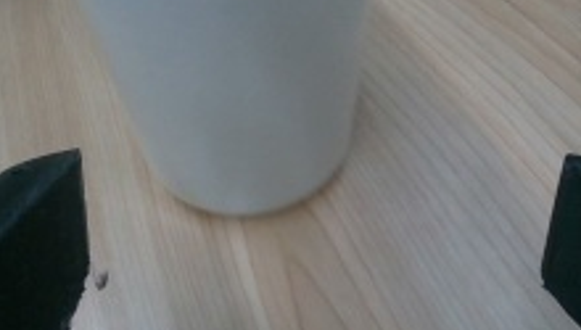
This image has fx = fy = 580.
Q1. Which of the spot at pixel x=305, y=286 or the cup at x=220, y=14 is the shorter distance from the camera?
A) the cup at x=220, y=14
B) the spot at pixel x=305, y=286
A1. A

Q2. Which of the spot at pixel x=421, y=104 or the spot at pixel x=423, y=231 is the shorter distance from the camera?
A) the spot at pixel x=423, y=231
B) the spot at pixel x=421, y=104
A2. A

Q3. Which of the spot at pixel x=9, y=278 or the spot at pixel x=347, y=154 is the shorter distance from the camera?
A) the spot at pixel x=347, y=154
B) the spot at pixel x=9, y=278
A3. B

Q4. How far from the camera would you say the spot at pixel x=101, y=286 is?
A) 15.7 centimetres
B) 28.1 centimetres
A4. A

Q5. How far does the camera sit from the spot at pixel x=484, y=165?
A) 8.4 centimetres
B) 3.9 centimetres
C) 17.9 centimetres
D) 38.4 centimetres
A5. C

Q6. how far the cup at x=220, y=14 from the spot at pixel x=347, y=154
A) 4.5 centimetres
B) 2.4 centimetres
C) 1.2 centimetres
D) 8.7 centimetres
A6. D

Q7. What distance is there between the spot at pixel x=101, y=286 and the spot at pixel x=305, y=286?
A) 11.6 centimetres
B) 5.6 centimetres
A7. B

